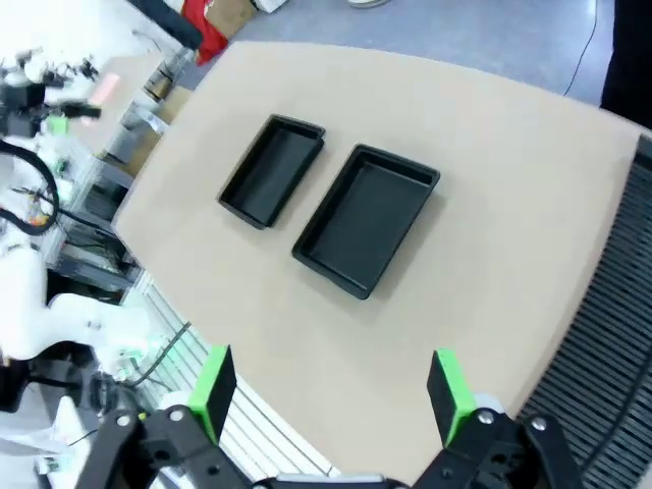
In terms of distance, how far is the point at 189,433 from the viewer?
84 millimetres

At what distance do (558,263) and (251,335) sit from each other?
434 millimetres

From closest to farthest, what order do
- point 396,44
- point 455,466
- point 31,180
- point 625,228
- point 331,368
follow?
point 455,466 < point 625,228 < point 331,368 < point 31,180 < point 396,44

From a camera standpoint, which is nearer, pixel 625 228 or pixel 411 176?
pixel 625 228

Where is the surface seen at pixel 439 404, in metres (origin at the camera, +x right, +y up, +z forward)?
(0.040, -0.053, 0.116)

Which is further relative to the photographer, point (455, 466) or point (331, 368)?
point (331, 368)

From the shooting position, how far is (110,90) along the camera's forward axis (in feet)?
5.637

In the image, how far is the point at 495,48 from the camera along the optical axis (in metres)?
1.503

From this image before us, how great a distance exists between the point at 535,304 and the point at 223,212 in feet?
1.725

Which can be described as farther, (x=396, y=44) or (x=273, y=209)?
(x=396, y=44)

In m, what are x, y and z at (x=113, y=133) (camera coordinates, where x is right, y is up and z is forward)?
(-1.011, 0.572, 1.457)

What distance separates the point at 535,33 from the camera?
4.650 ft

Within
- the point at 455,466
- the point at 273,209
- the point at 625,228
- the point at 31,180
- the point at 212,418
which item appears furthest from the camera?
the point at 31,180

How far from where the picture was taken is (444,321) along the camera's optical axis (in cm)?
40.9

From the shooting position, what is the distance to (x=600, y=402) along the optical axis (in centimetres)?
27.6

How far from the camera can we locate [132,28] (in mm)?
2528

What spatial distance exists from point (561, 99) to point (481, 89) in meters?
0.126

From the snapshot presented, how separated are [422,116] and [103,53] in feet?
10.773

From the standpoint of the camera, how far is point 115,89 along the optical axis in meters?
1.675

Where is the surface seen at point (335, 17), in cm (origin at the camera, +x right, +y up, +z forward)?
(6.4, 161.7, 212.2)

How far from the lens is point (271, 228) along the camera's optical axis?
57.6cm

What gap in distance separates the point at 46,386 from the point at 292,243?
303.7 cm

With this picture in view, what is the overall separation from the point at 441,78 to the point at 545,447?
568mm
